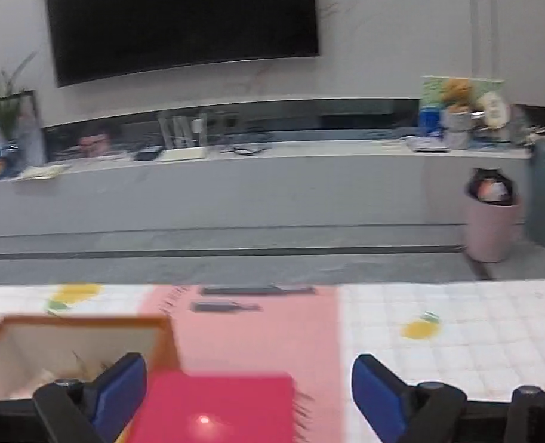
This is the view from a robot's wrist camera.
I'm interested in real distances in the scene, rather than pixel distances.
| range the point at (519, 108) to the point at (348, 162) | 0.89m |
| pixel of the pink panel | (258, 331) |
